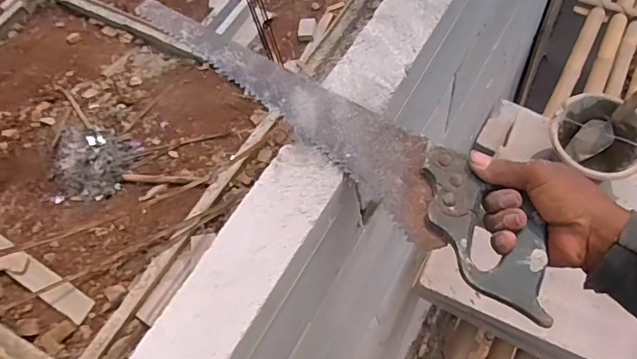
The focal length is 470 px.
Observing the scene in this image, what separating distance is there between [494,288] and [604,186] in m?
1.14

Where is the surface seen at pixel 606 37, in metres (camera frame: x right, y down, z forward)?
(1.151, -0.569, 1.723)

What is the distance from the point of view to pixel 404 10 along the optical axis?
1.737 feet

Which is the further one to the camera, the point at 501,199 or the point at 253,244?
the point at 253,244

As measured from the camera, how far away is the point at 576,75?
1.62 meters

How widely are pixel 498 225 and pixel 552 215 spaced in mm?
45

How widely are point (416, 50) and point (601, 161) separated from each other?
111.5cm

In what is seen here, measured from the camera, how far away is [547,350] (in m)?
1.11

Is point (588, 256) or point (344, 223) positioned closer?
point (588, 256)

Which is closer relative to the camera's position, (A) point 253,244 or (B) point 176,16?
(A) point 253,244

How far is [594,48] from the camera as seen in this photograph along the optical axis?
1686 millimetres

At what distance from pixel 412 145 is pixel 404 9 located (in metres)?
0.19

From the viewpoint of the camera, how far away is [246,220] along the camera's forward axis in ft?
1.47

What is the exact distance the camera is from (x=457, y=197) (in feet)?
1.30

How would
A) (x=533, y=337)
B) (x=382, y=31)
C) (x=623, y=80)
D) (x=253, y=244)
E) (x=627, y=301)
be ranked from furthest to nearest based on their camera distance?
(x=623, y=80), (x=533, y=337), (x=382, y=31), (x=253, y=244), (x=627, y=301)

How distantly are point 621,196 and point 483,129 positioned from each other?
496mm

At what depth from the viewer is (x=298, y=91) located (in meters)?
0.46

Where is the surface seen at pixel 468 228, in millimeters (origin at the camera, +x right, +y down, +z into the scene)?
(128, 42, 387)

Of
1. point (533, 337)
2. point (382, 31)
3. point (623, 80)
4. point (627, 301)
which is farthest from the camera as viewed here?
point (623, 80)

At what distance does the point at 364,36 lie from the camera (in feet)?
1.73

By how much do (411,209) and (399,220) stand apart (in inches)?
0.56

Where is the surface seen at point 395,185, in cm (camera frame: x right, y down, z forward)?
(7.2, 0.5, 42.6)

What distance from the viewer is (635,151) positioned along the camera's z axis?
1.14 m
